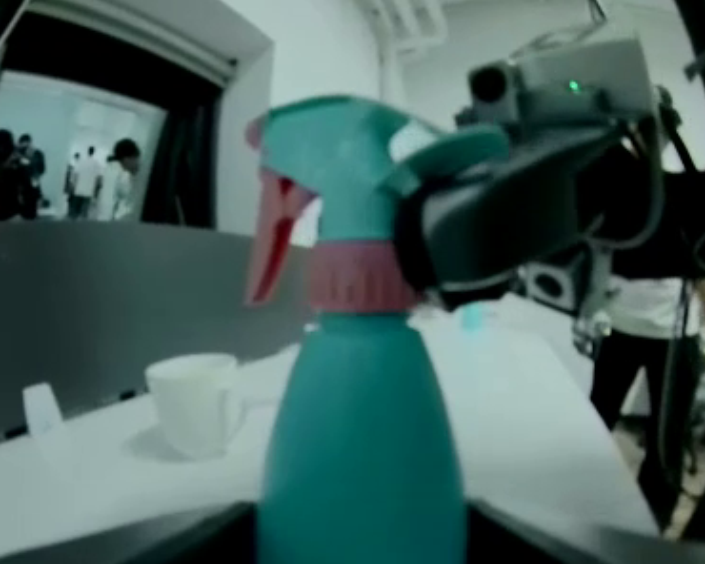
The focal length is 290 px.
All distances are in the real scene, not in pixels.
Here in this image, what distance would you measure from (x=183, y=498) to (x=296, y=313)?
1.701 feet

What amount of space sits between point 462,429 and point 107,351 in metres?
0.448

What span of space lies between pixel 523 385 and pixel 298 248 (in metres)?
0.536

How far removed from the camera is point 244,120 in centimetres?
92.7

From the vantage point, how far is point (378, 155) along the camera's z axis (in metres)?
0.065

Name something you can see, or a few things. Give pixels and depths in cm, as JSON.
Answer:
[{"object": "pink collar", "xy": [359, 279], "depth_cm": 6.3}]

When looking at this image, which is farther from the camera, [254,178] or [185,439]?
[254,178]

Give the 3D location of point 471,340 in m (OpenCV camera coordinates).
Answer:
(0.338, 0.154, 0.764)

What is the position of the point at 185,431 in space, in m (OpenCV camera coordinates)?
(-0.136, 0.112, 0.189)

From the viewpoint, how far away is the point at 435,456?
53 millimetres

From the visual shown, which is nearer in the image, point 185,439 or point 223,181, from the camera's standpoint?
point 185,439

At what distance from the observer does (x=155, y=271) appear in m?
0.383

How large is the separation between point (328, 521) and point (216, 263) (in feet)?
1.627

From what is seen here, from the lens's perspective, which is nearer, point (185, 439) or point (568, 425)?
point (185, 439)

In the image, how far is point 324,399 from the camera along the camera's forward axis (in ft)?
0.188

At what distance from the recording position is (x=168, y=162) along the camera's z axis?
39.29 inches

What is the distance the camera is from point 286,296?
633 millimetres

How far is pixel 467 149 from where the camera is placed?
59 mm
